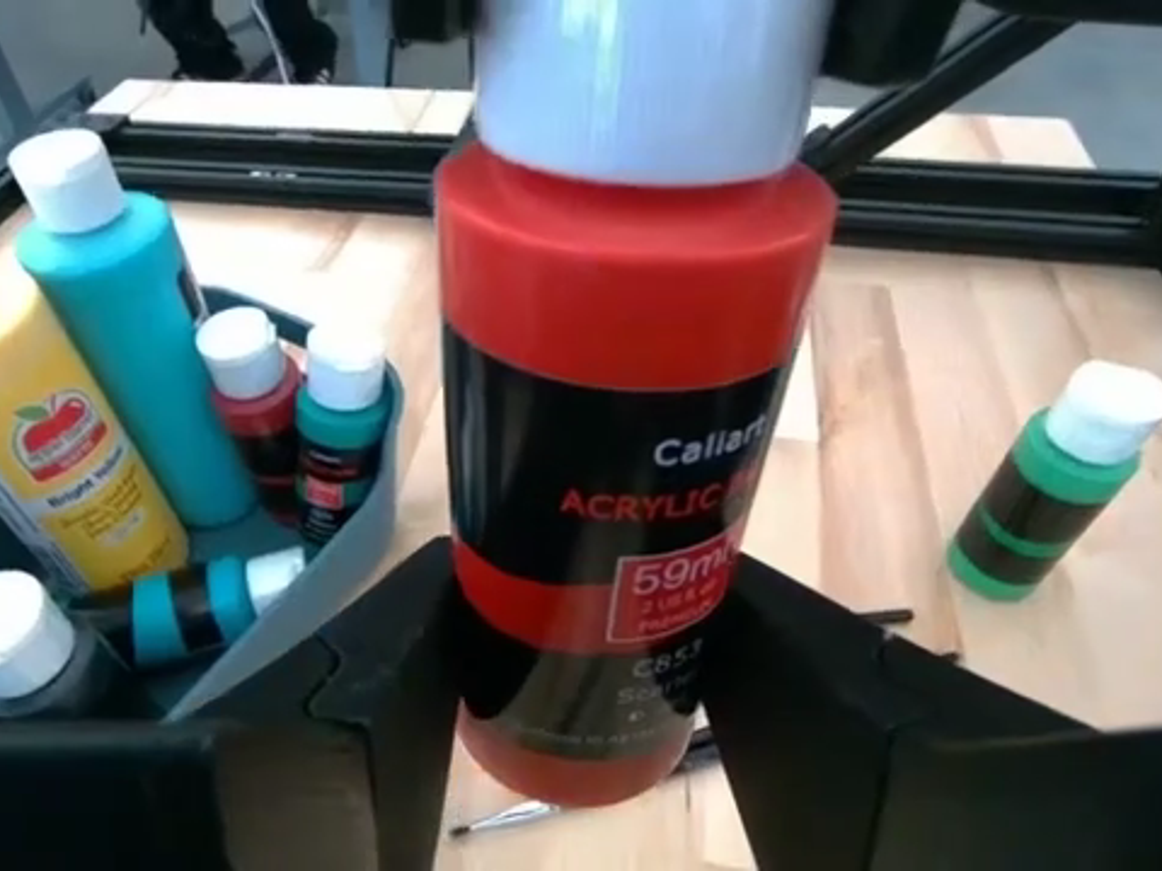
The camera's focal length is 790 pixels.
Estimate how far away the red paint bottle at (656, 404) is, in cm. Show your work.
Physical size ≈ 3.1 cm
Opposite edges: (444, 404), (780, 404)
Size in pixels = 780 - 444 = 336 px
Distance = focal length × physical size / size in pixels = 790 × 3.1 / 336 = 7.3 cm
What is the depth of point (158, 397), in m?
0.282
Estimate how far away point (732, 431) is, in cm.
6.9
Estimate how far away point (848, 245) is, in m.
0.465
